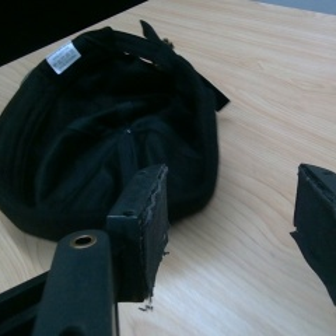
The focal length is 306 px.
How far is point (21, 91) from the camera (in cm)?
27.2
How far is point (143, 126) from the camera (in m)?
0.266
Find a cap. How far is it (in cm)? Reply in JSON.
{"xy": [100, 122], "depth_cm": 26.6}
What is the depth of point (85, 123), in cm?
26.1
